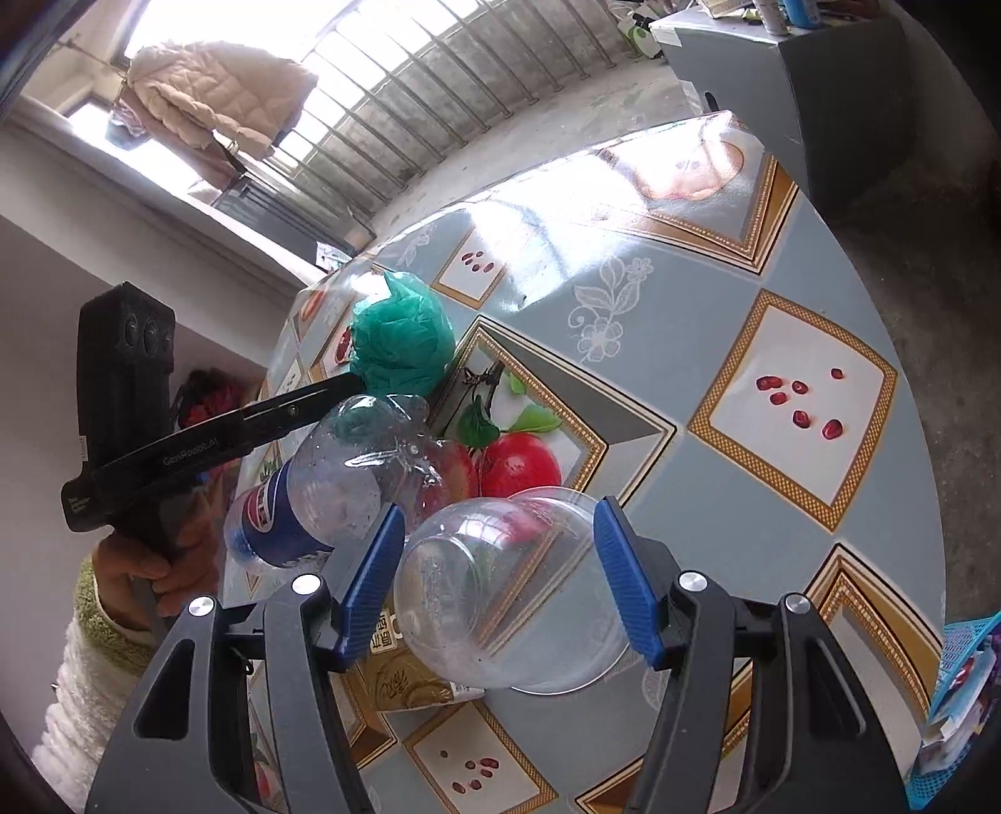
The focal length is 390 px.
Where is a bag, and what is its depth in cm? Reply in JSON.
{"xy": [401, 339], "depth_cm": 18.2}
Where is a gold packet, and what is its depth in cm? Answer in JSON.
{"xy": [401, 677], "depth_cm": 13.2}
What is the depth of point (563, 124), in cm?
119.2
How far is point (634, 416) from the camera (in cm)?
14.4
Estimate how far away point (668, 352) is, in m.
0.143
